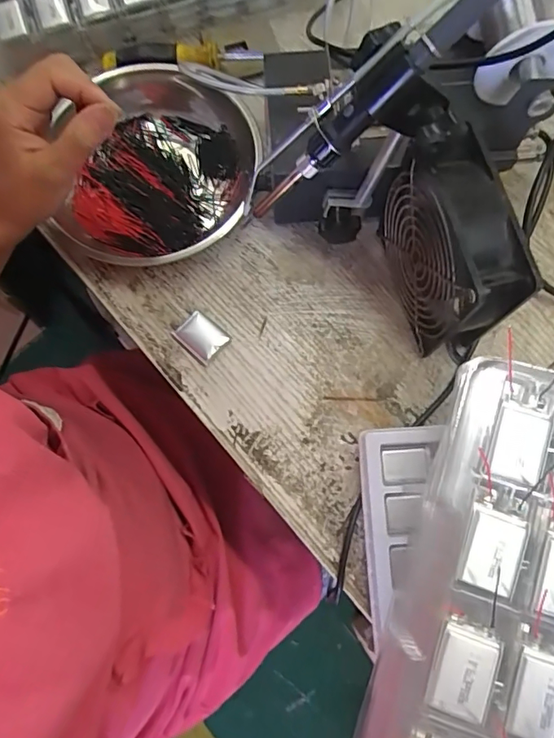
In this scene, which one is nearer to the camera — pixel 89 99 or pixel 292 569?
pixel 89 99

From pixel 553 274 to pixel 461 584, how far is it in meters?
0.286

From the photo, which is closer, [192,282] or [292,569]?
[192,282]

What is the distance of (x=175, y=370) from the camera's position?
1.300 feet

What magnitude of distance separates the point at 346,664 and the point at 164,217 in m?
0.888

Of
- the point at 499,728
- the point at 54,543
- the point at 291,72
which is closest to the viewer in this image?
the point at 499,728

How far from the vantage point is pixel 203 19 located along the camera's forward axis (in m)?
0.466

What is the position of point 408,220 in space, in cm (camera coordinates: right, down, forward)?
(9.2, -10.4, 34.6)

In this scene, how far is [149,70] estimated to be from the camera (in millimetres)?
418

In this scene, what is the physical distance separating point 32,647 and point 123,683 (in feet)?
0.434

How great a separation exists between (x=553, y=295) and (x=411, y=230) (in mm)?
145

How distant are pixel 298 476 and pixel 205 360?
0.385 feet

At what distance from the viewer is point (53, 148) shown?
0.308 meters

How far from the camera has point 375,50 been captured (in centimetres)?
26.4

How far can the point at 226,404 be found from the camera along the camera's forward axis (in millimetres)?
390

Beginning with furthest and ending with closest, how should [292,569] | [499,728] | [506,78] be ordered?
[292,569]
[506,78]
[499,728]

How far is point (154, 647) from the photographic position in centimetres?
36.5

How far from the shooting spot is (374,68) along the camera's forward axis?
0.257 metres

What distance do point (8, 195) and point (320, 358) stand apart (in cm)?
24.7

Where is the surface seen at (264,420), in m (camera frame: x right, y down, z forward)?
(-0.010, 0.040, 0.386)

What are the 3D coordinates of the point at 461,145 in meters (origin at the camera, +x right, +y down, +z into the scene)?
(0.117, -0.142, 0.314)

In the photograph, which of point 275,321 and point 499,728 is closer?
point 499,728

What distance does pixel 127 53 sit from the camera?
440mm
